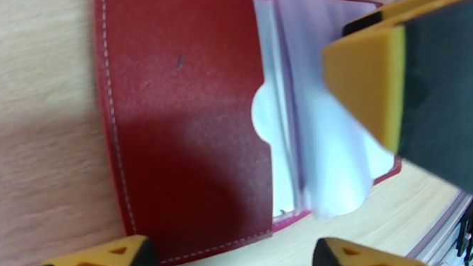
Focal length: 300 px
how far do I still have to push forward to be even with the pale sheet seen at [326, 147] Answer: 3.8 centimeters.
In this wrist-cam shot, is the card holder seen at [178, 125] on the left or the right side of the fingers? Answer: Left.
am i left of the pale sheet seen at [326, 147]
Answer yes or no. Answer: Yes.
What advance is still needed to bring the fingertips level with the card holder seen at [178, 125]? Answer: 2.5 centimeters.
